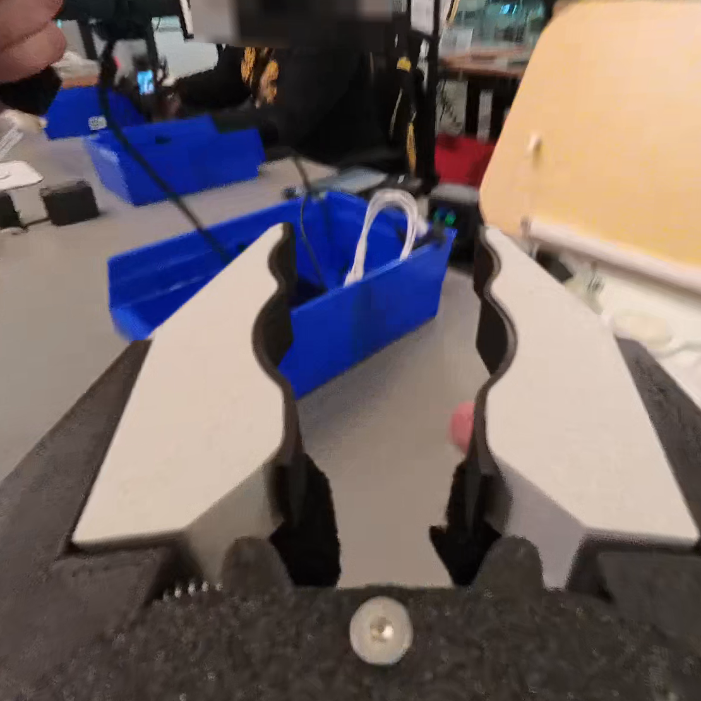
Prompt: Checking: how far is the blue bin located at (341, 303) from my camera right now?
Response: 45 centimeters

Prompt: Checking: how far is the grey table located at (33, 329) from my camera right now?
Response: 61 centimeters

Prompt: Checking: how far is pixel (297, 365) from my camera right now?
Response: 45 centimeters

